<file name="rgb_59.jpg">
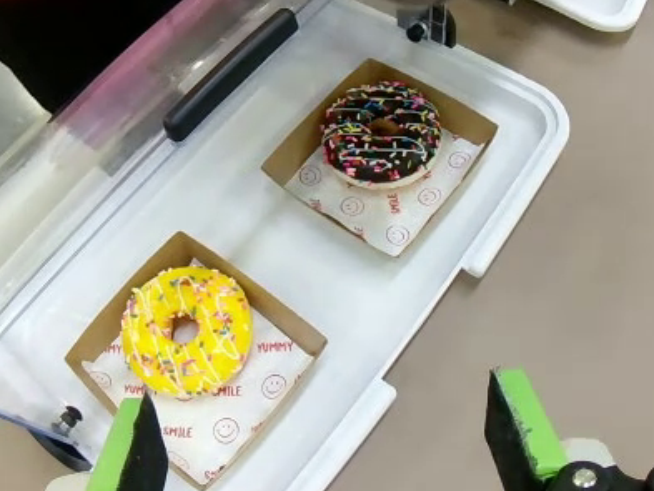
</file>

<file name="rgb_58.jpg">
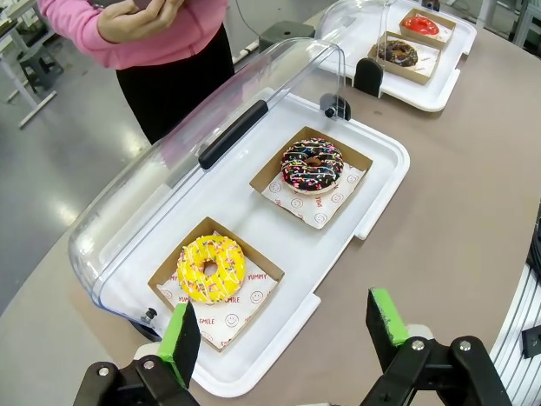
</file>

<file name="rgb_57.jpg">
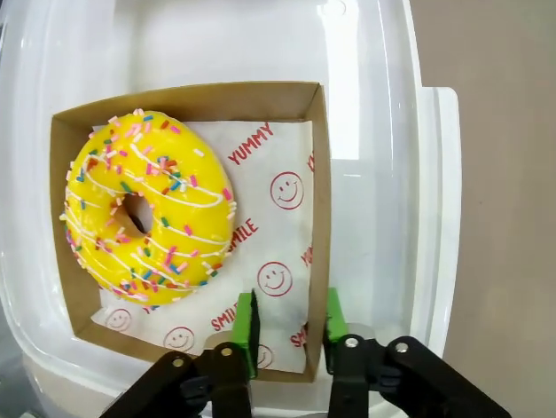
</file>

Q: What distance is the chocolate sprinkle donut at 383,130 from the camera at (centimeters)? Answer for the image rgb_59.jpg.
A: approximately 45.3 centimetres
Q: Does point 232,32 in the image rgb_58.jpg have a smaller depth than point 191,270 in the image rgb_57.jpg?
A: no
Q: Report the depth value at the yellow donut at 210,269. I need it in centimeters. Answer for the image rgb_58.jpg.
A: approximately 42.2 centimetres
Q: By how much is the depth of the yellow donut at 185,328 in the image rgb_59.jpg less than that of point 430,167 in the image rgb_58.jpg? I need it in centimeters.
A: 6.4 centimetres
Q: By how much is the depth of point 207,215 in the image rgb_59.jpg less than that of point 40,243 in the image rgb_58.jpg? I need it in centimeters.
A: 115.3 centimetres
